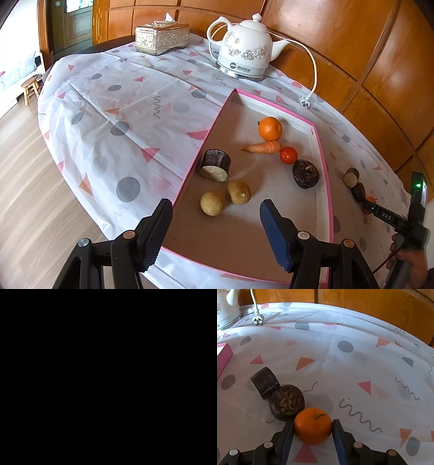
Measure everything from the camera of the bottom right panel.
Comparing how far the dark round fruit at (x=287, y=403) and point (x=330, y=392) are from the camera, the farther is point (x=330, y=392).
Comparing the orange at (x=312, y=426) and the dark cylinder at (x=265, y=381), the more distant object is the dark cylinder.
For point (x=357, y=380) versus point (x=324, y=336), closer to the camera is point (x=357, y=380).
From the lens, the patterned tablecloth at (x=373, y=372) is about 19.0 cm away.
